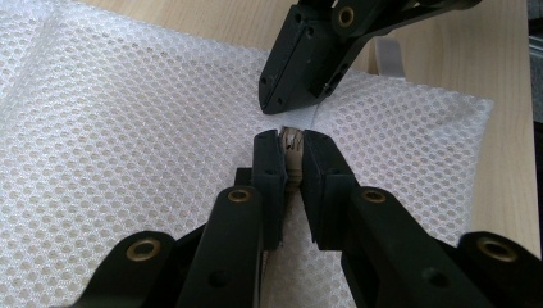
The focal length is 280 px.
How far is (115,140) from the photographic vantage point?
0.114 metres

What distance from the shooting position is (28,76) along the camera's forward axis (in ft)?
0.390

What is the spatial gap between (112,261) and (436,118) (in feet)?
0.454

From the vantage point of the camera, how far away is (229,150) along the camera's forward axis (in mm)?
118

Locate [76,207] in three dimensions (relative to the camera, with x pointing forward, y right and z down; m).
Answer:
(0.105, -0.074, 0.020)

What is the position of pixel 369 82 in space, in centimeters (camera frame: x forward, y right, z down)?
(13.4, 4.7, -3.4)

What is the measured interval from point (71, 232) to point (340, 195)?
99 mm

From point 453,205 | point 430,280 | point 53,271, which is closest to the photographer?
point 430,280

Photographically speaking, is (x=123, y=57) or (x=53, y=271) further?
(x=123, y=57)

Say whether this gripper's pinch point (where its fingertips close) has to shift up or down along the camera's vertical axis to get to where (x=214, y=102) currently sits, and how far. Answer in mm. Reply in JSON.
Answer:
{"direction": "up", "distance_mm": 25}

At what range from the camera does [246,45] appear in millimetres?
135

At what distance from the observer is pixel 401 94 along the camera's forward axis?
13.3cm

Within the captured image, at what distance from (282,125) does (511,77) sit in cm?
12.5

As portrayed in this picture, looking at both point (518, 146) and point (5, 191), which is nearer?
point (5, 191)

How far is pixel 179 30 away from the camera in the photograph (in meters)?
0.134

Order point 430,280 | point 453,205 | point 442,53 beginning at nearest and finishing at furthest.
1. point 430,280
2. point 453,205
3. point 442,53

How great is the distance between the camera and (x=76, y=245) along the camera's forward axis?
100 millimetres

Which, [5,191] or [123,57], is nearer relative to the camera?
[5,191]

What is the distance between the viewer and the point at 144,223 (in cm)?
10.4

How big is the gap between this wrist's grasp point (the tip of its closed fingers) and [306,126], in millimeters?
19

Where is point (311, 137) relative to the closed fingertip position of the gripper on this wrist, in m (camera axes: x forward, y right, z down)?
(-0.024, 0.003, -0.007)

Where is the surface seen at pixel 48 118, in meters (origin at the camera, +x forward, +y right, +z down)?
(0.114, -0.093, -0.015)

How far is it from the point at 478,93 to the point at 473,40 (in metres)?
0.033

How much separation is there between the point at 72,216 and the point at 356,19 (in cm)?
11.7

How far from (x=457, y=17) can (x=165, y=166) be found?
0.172 m

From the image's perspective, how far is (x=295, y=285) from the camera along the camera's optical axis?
102 mm

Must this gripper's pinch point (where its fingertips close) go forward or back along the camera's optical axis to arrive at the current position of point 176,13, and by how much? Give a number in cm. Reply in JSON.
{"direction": "forward", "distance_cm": 2.5}
